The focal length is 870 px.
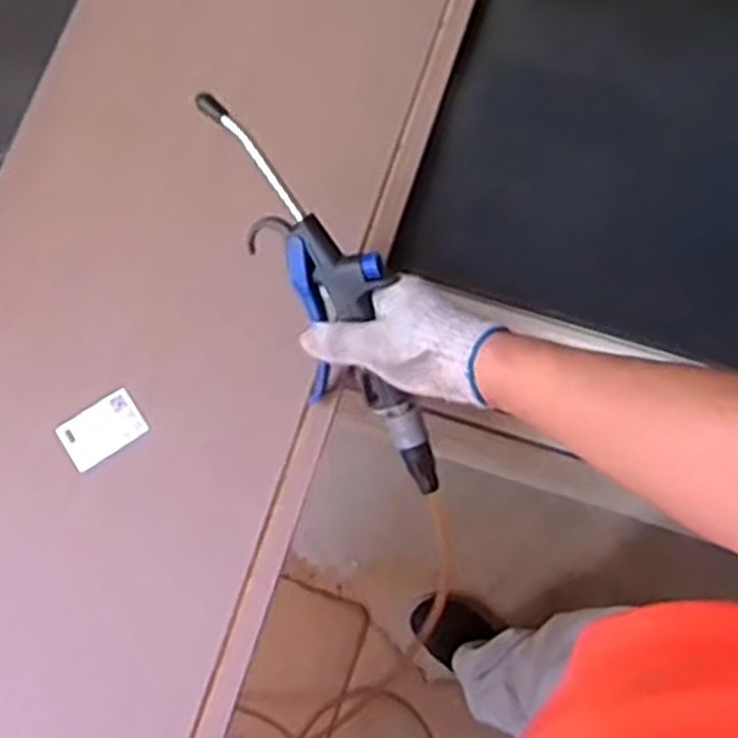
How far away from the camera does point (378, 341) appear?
23.98 inches

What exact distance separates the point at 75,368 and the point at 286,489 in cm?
21.0

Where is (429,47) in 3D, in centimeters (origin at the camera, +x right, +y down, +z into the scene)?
(5.3, -28.0, 77.0)

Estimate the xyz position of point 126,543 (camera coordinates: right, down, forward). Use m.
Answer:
(-0.201, 0.146, 0.728)

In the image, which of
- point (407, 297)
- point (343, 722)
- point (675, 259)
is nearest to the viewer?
point (407, 297)

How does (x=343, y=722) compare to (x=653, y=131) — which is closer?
(x=653, y=131)

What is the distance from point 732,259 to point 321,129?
373 mm

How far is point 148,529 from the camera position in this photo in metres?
0.741

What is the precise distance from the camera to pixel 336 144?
0.769 meters

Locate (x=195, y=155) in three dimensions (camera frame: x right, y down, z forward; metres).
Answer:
(-0.152, -0.186, 0.777)

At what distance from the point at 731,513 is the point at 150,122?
572 millimetres

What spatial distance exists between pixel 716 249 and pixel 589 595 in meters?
0.904

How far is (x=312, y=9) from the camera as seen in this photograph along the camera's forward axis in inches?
30.28

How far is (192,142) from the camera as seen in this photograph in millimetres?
774

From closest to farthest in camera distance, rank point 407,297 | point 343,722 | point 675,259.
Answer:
point 407,297
point 675,259
point 343,722

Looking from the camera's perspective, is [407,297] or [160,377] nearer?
[407,297]

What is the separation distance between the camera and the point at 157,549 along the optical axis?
2.427 ft

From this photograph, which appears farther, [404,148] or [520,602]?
[520,602]

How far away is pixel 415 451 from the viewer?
67.2cm

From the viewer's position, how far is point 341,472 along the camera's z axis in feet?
5.104

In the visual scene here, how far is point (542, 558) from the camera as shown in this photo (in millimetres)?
1502

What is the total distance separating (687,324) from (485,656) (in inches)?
29.37

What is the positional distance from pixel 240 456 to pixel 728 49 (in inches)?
22.38
